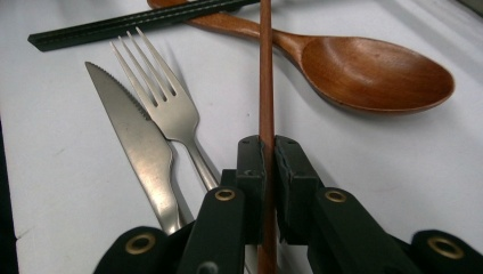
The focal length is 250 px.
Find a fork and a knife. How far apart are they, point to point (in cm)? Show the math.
Fork: pixel (168, 104), depth ~ 13.6 cm
Knife: pixel (146, 147), depth ~ 12.7 cm
Difference across the image ~ 2.5 cm
Depth difference = 13.6 - 12.7 = 0.9 cm
Straight-line distance = sqrt(difference across the image**2 + depth difference**2) = sqrt(2.5**2 + 0.9**2) = 2.7 cm
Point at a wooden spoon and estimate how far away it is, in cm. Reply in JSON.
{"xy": [375, 77], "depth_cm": 11.4}
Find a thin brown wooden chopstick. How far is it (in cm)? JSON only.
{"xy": [267, 249], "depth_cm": 8.1}
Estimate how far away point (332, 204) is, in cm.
6.2
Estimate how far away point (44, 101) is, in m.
0.155
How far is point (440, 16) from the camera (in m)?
0.135
